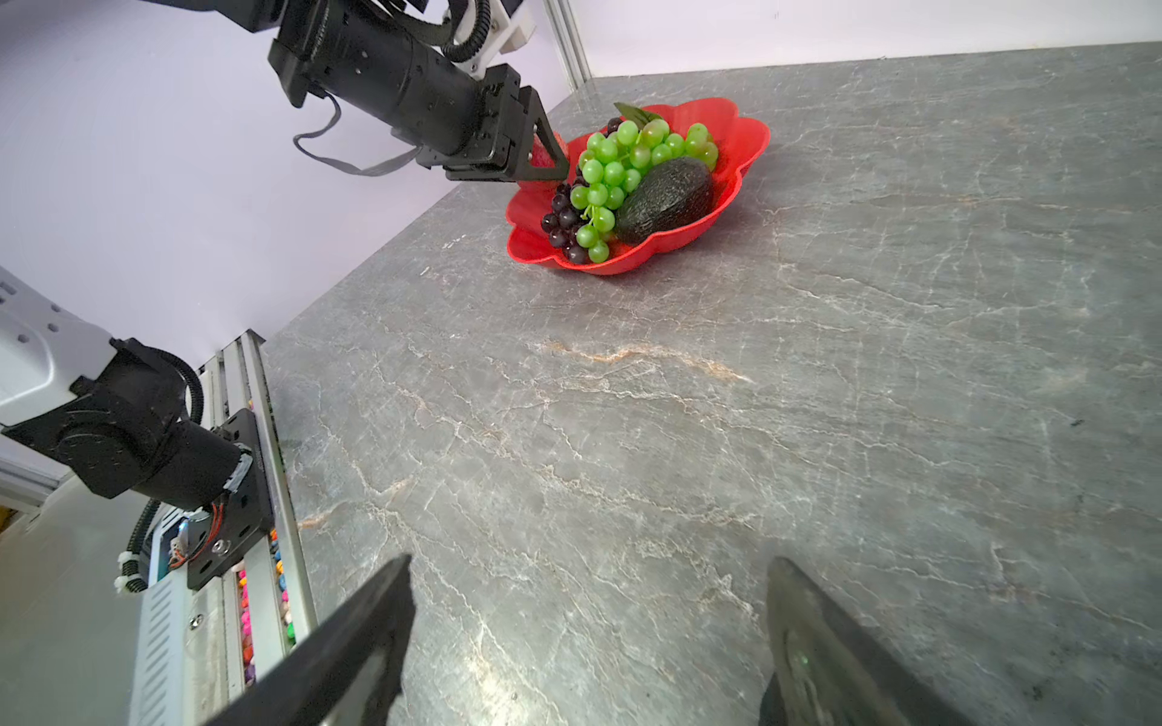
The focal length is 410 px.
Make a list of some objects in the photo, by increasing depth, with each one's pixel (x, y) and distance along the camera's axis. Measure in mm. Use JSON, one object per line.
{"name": "dark green avocado", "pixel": [676, 193], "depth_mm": 326}
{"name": "red fruit bowl", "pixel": [739, 141], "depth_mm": 369}
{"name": "dark purple grape bunch", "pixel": [561, 224], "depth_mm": 397}

